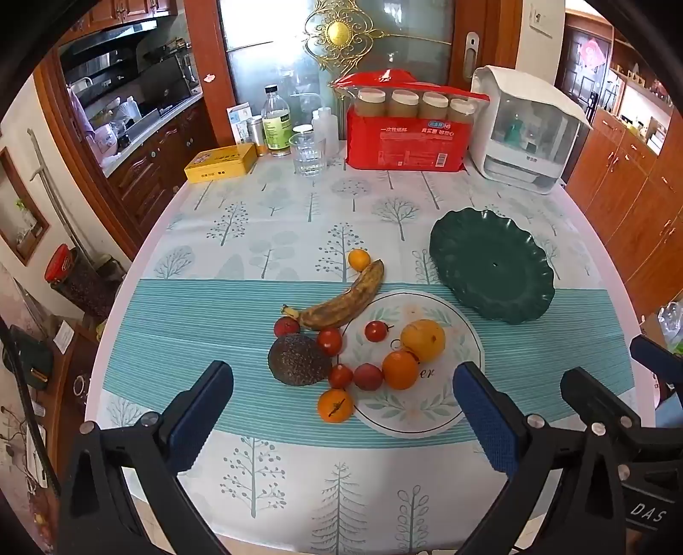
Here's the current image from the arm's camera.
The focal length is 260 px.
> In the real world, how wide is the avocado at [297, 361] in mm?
about 69 millimetres
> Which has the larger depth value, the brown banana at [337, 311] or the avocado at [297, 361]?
the brown banana
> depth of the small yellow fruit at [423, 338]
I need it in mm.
about 282 millimetres
